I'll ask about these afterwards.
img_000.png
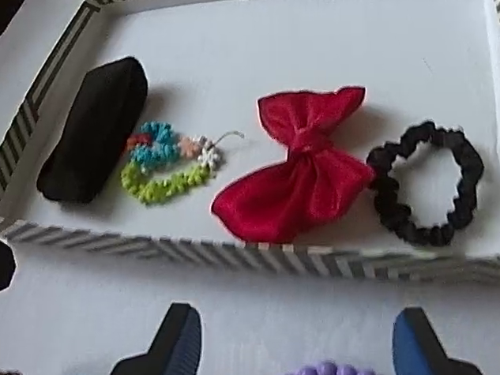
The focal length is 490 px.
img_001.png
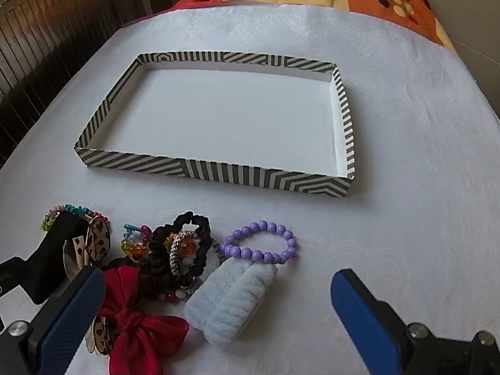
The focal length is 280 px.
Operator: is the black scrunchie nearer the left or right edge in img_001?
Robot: left
